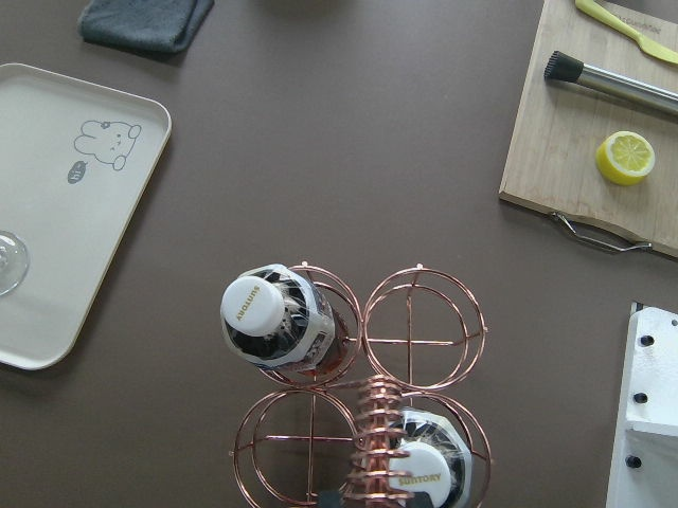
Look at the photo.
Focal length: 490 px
pixel (248,53) vs pixel (358,363), which is further away pixel (248,53)
how far pixel (644,119) from pixel (558,234)
I need it in centimeters. 20.1 centimeters
How far does the camera sit from pixel (558,234), in centimeters? 55.3 centimeters
